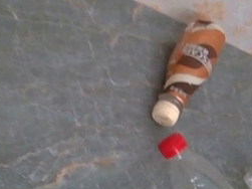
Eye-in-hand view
How far away from the viewer does the brown-red bottle at 193,62 sit?
about 51.7 cm
Looking at the picture, what's the actual width of the brown-red bottle at 193,62?
about 5.3 cm
